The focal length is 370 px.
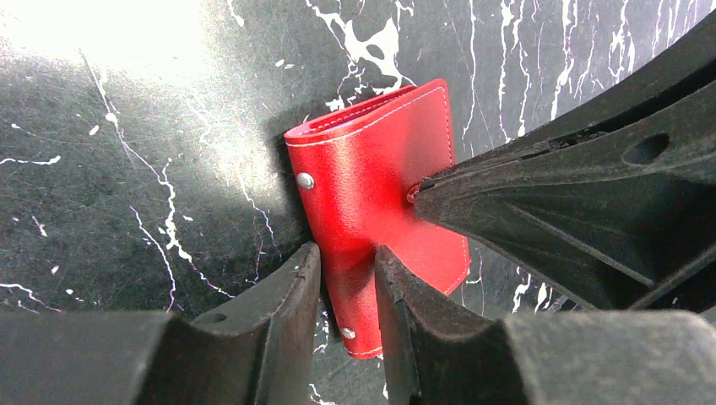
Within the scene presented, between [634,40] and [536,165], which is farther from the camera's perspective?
[634,40]

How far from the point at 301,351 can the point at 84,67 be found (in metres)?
0.093

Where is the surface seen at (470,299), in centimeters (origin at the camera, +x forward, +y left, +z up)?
(23.7, -7.8, -6.1)

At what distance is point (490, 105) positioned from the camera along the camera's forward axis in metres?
0.201

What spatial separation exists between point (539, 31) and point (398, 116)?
5.49 inches

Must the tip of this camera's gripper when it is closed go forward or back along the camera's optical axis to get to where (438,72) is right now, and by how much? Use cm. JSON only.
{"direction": "forward", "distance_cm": 2.2}

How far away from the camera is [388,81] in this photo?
0.507 ft

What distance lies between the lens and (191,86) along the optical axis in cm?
10.9

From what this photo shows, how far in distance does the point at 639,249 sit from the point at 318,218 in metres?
0.103

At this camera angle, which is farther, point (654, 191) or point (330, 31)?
point (330, 31)

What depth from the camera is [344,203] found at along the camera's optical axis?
13.3cm

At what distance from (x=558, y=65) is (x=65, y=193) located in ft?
0.881

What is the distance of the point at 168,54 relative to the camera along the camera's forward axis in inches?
4.08

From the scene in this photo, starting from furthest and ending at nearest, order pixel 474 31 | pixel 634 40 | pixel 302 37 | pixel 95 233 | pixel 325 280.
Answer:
pixel 634 40 → pixel 474 31 → pixel 325 280 → pixel 302 37 → pixel 95 233

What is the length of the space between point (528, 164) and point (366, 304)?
84 millimetres

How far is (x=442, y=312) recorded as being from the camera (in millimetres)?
77

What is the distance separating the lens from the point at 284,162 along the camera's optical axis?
0.134m

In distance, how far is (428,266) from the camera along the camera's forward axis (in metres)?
0.175

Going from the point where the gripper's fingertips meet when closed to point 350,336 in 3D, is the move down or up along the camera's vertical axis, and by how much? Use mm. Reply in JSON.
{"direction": "down", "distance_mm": 39}

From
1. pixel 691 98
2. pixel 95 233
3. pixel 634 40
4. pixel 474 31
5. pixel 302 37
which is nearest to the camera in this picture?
pixel 691 98

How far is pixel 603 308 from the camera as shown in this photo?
0.119 metres

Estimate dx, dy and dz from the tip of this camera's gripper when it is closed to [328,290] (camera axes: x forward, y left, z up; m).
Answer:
(0.006, 0.007, -0.018)

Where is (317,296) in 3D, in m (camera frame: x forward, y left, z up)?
(0.134, 0.013, -0.033)

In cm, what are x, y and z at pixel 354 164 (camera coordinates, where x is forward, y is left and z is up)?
(13.0, -0.1, 1.5)

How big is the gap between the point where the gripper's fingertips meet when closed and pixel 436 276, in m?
0.057

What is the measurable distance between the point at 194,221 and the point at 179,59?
50 millimetres

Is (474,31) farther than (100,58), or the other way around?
(474,31)
